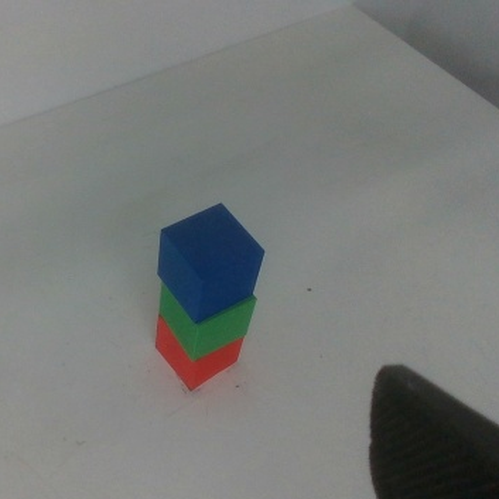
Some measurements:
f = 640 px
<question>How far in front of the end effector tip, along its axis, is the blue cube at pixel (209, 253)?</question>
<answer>282 millimeters</answer>
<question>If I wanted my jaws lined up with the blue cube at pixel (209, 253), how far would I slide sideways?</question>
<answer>right: 31 millimeters</answer>
